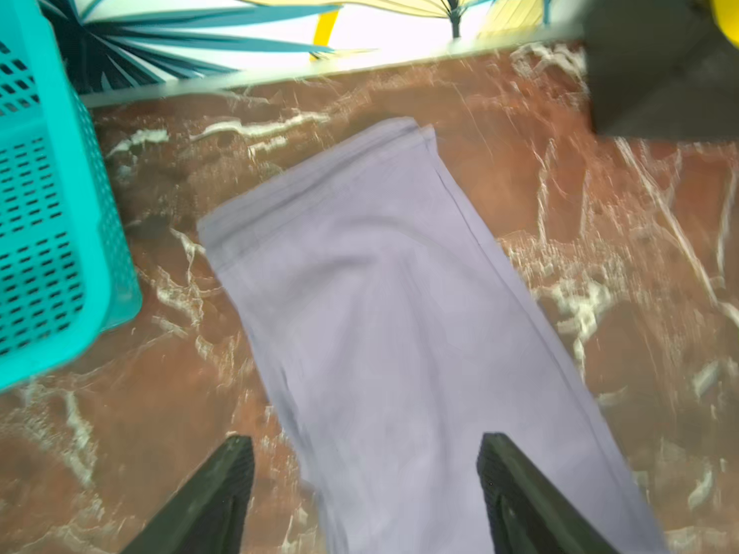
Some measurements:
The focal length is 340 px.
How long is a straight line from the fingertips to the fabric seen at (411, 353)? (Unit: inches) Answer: 7.8 inches
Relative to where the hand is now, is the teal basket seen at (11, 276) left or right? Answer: Left
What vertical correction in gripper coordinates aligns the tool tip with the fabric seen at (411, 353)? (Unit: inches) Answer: Down 4.4 inches
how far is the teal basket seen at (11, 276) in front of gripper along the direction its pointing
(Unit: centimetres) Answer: 18.5 centimetres
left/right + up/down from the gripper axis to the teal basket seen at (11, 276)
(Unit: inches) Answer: Left 11.8 inches and down 2.2 inches
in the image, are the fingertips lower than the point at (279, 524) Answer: No
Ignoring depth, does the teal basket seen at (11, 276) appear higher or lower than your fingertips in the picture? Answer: Higher
